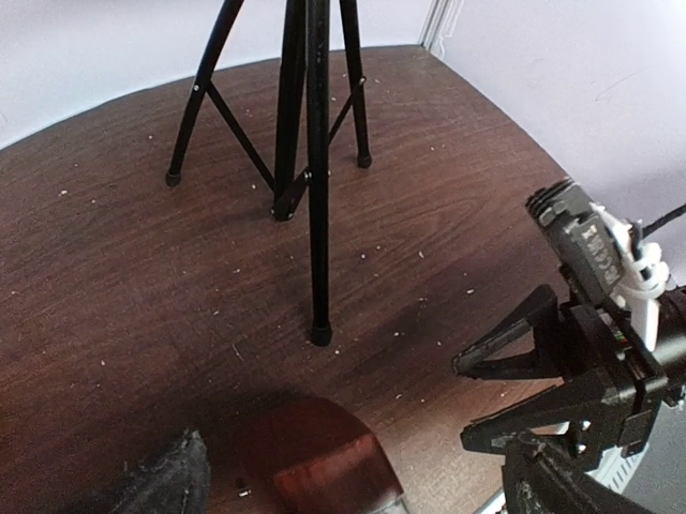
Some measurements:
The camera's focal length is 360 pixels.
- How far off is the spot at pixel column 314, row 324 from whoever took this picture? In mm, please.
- Along the camera's viewing axis, the spot at pixel column 314, row 324 is 304 millimetres out.
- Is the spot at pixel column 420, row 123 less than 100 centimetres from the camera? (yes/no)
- Yes.
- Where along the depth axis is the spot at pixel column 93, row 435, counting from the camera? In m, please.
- Along the camera's viewing axis, the spot at pixel column 93, row 435 is 0.234 metres out.
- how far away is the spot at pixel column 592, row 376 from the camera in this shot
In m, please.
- The distance from the camera to the spot at pixel column 592, row 376 is 0.136 metres.
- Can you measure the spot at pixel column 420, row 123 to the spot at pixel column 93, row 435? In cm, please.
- The distance from the spot at pixel column 420, row 123 to the spot at pixel column 93, row 435 is 58.2 centimetres.
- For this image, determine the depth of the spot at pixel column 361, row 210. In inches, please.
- Seen from the camera, the spot at pixel column 361, row 210 lies at a depth of 16.3 inches.
